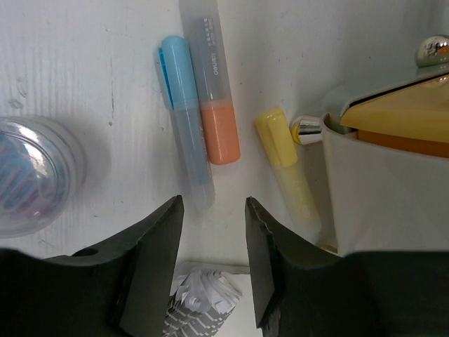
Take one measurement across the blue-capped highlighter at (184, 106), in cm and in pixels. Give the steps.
Actual span ≈ 12.1 cm
Opposite edges: (171, 37), (204, 208)
Span in the image = √((204 − 171)² + (208 − 37)²) = 174 px
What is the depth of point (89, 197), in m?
0.192
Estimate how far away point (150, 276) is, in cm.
8.5
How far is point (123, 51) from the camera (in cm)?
17.9
